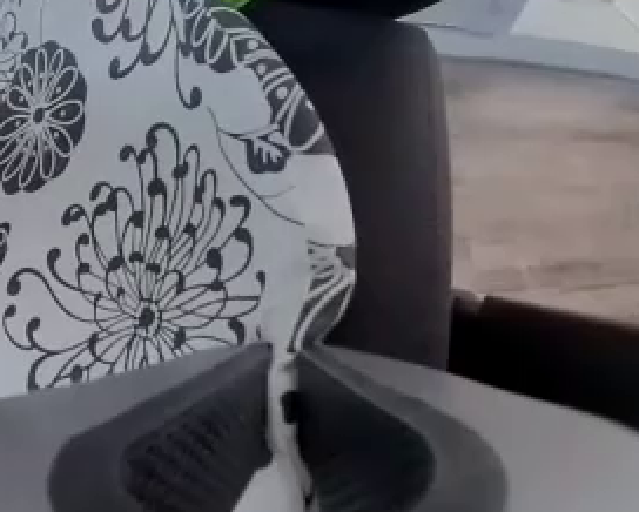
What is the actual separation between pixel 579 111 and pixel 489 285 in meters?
0.462

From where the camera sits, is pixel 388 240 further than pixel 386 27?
No

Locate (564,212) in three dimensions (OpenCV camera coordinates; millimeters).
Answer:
(468, -63, 614)

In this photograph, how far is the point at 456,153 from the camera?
0.626m

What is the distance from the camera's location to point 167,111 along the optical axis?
122 mm

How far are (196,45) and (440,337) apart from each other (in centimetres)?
15.1

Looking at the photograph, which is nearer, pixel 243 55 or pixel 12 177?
pixel 243 55

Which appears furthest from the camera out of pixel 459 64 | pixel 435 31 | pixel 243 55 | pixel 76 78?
pixel 459 64

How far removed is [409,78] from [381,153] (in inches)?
1.93

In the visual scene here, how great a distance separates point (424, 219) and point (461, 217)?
499 millimetres

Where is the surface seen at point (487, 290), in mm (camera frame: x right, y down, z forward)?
(279, 63, 582)

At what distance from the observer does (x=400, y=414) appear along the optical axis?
0.253 ft

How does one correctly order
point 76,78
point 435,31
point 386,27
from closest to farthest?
point 76,78 < point 386,27 < point 435,31

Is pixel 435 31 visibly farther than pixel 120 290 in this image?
Yes

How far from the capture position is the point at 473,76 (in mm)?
659

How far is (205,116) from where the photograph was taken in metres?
0.119

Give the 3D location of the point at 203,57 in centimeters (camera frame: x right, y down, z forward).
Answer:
(-4.4, -7.4, 11.5)

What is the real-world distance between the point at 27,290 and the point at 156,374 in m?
0.094

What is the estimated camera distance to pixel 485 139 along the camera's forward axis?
0.633 meters

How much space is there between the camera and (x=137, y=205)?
0.129 meters

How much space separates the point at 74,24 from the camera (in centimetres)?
12.5

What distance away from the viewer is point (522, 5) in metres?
0.496

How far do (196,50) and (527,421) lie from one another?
15.2cm
